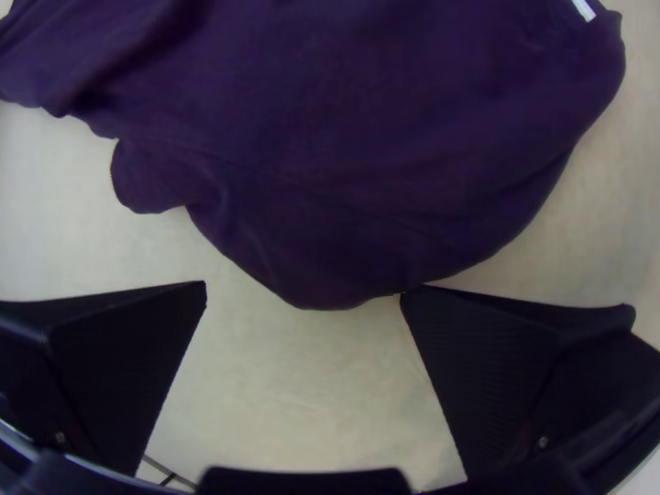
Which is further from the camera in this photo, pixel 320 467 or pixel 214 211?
pixel 320 467

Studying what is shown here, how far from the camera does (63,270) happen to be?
173 mm

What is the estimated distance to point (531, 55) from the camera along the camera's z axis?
9.5cm

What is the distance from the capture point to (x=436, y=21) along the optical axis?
96 millimetres

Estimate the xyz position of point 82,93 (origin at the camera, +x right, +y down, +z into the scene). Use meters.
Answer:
(-0.132, -0.079, 0.114)

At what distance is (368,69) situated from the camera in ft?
0.335

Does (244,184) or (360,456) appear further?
(360,456)

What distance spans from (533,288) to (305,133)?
0.127 m

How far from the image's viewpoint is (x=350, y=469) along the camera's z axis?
17.0cm

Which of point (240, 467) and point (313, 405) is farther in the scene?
point (240, 467)

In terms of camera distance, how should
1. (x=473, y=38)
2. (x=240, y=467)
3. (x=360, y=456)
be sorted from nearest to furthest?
(x=473, y=38), (x=360, y=456), (x=240, y=467)

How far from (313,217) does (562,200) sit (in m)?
0.117

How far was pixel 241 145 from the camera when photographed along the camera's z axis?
4.33 inches

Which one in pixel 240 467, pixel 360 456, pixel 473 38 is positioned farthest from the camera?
pixel 240 467

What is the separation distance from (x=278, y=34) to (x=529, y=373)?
0.442 ft

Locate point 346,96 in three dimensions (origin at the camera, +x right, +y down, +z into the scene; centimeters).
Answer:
(0.6, -5.4, 10.5)

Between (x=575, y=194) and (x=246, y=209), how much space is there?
5.88 inches

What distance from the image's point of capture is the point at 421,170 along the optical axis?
10.3cm

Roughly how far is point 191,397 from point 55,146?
7.86 inches

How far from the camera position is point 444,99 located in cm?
10.2

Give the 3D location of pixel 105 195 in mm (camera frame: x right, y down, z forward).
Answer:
(-133, -27, 151)

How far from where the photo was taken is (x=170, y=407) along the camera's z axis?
0.182 meters

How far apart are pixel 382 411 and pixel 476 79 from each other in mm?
165
